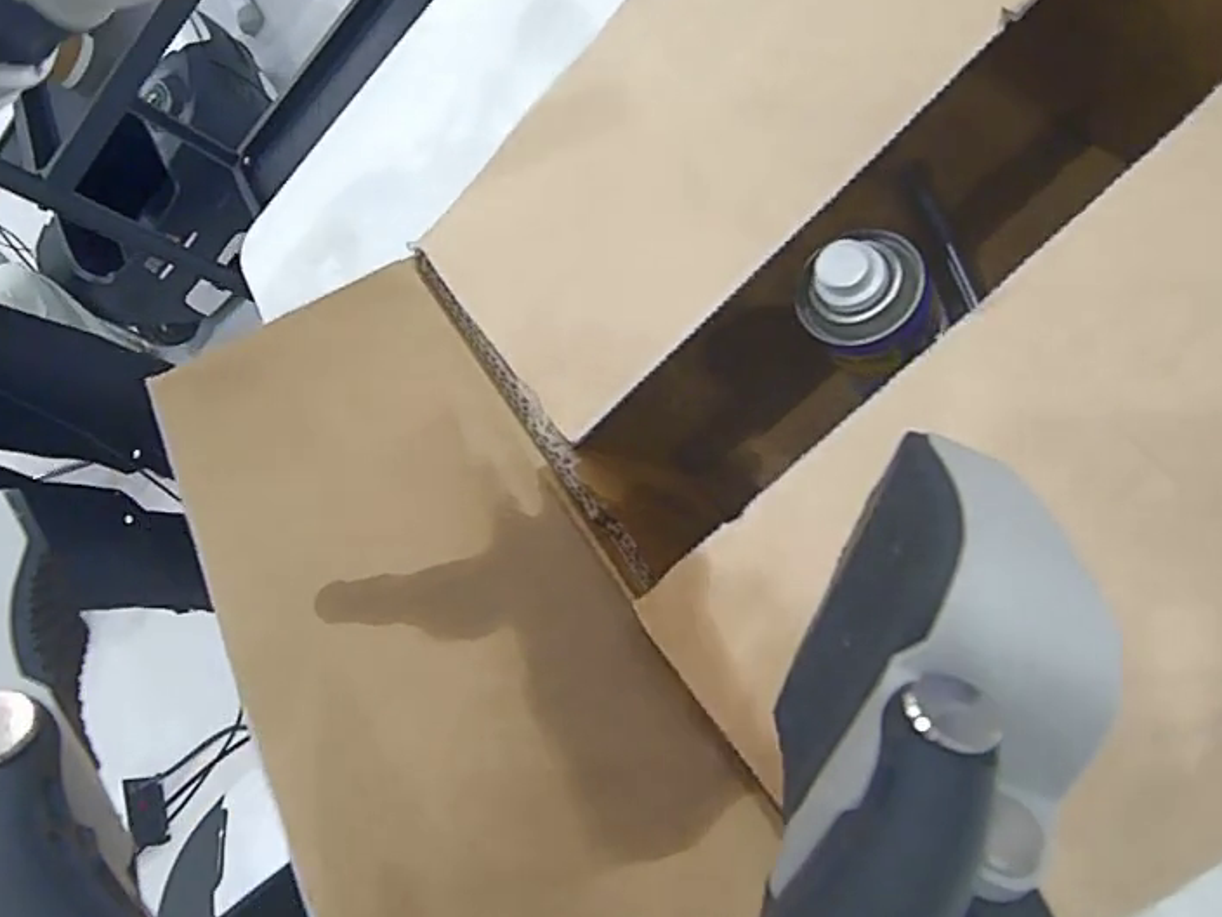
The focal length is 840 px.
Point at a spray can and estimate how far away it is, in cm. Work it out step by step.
Location: (870, 296)
Opposite edges: (822, 343), (920, 255)
Size in pixels = sqrt((920 - 822)^2 + (343 - 255)^2) = 132 px
Real size ≈ 4.3 cm
Depth = focal length * real size / size in pixels = 840 * 4.3 / 132 = 27.4 cm
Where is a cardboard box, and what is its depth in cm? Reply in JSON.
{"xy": [523, 513], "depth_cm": 27.5}
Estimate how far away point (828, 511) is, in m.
0.22
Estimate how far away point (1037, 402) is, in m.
0.20
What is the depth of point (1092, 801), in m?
0.17
